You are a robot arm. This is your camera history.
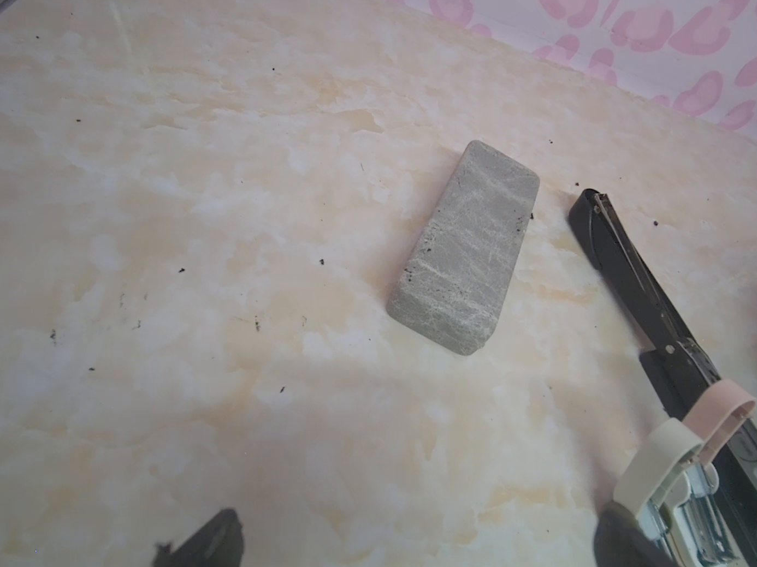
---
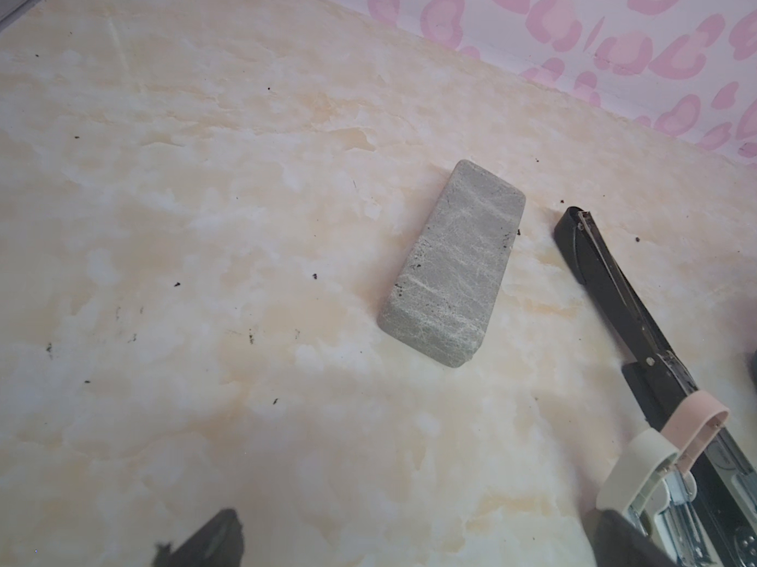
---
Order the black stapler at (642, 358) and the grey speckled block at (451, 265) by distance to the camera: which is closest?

It looks like the grey speckled block is nearer.

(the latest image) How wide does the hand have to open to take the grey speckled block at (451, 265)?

roughly 64 mm

